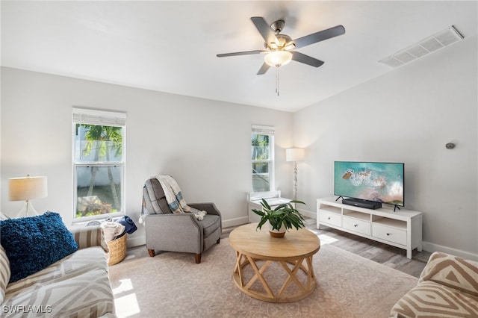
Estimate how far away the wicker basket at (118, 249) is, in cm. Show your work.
Edges: (126, 233), (109, 265)
True size: about 44.4 cm
Apparent size = sqrt((126 - 109)^2 + (265 - 233)^2) = 36 px
Focal length: about 210 px
Distance = focal length * true size / apparent size = 210 * 44.4 / 36 = 259.0 cm
